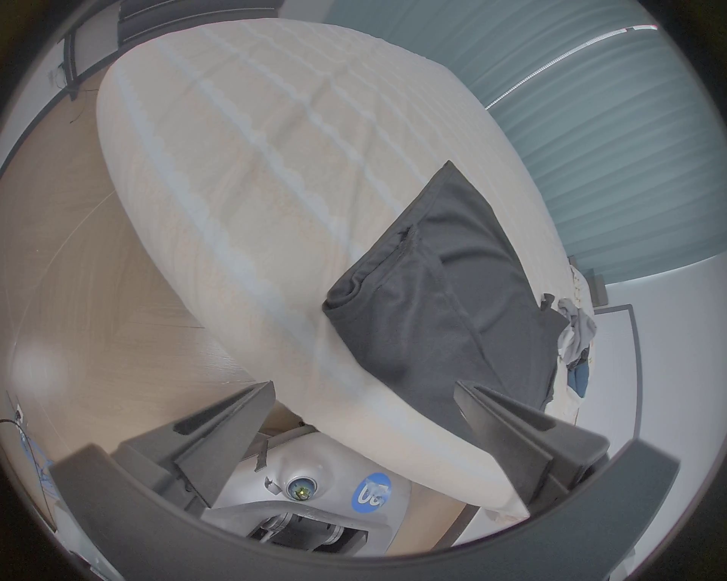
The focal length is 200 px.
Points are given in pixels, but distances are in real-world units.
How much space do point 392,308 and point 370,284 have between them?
0.03 meters

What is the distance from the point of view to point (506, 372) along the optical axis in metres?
0.23

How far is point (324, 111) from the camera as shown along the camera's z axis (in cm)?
17.0

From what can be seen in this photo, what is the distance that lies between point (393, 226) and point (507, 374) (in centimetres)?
26.5

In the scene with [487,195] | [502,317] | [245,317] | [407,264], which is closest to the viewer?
[245,317]

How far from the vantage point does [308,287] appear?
0.442 feet

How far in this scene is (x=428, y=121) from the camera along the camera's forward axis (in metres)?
0.28

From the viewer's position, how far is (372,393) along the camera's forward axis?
0.14 metres

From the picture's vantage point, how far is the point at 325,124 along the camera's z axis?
0.17 meters

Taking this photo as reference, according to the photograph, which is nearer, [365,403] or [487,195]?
[365,403]

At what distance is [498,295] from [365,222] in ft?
0.72

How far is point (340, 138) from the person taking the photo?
17.4cm

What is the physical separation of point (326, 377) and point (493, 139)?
2.818 feet

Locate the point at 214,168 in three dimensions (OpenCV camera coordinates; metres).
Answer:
(-0.111, -0.092, 0.111)

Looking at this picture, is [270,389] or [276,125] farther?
[276,125]

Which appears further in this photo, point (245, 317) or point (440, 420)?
point (440, 420)

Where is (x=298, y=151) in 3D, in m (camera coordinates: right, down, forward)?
(-0.057, -0.125, 0.148)

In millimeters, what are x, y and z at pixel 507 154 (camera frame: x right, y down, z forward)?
(579, -541, 566)

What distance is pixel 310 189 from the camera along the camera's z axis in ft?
0.49

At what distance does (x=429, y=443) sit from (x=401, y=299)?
148 millimetres

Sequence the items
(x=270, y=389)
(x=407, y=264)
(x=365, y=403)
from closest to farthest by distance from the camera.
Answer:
1. (x=270, y=389)
2. (x=365, y=403)
3. (x=407, y=264)

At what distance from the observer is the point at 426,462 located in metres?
0.16

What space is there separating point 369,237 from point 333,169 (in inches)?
2.88
